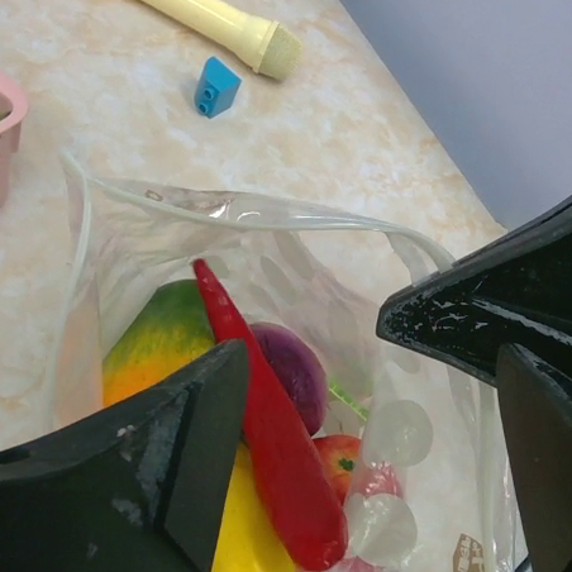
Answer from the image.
For a vector drawn from the orange-green mango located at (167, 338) to the red chili located at (301, 505) in image coordinates, does its horizontal component point left or right?
Answer: right
Reading the picture upward from its lower edge, which comes last, the red chili located at (301, 505) or the orange-green mango?
Answer: the orange-green mango
Suppose a tracker confused the two and placed the orange-green mango at the red chili located at (301, 505)'s location. In the image, is its error toward the right or left?
Answer: right
